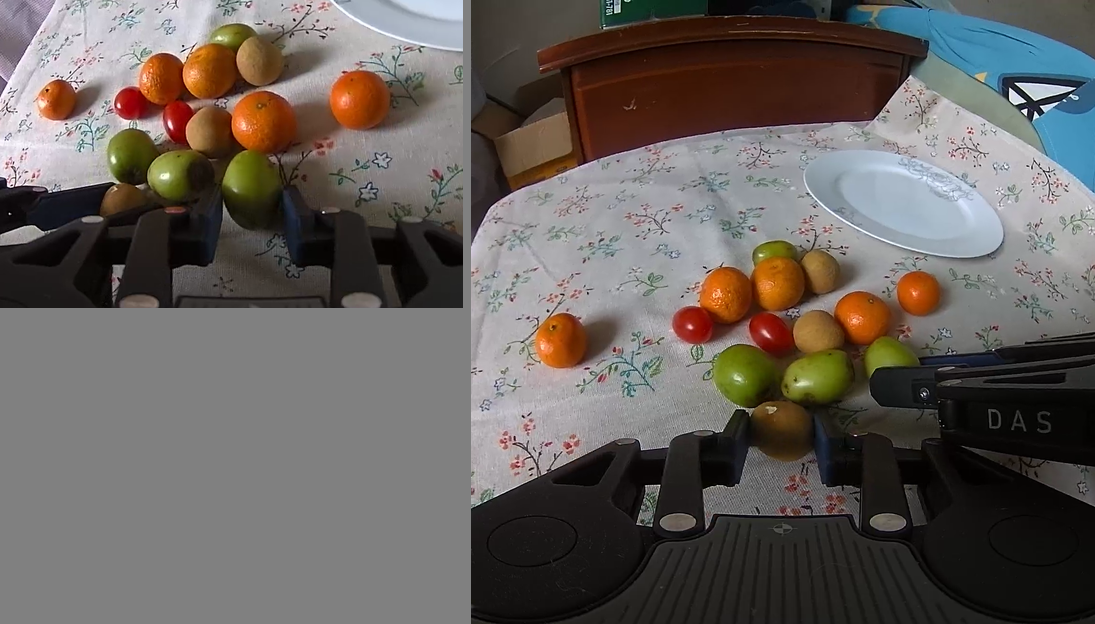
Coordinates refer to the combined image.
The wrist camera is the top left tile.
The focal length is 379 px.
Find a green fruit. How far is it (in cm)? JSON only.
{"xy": [251, 188], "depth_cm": 15.1}
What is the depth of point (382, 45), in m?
0.214
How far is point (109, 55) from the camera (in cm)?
31.3
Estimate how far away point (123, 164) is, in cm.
19.8
